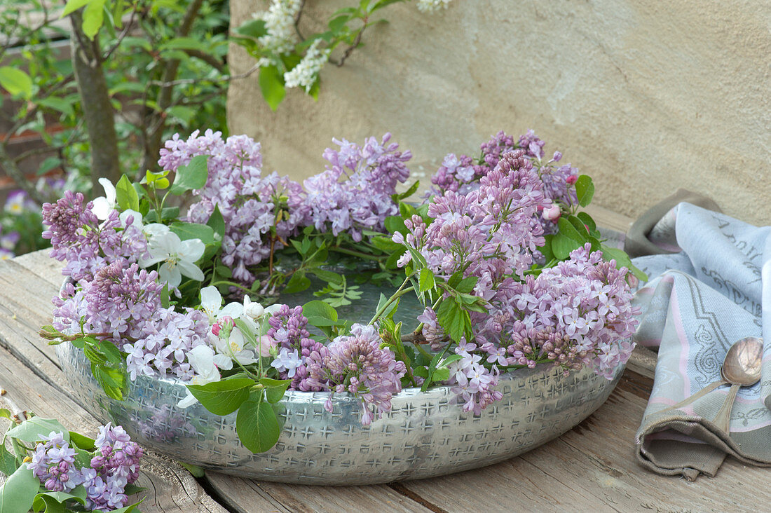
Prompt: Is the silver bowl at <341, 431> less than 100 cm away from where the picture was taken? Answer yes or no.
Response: Yes

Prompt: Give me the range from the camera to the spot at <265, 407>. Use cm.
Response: 68.0 cm

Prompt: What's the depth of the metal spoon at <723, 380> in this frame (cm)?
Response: 80.5 cm

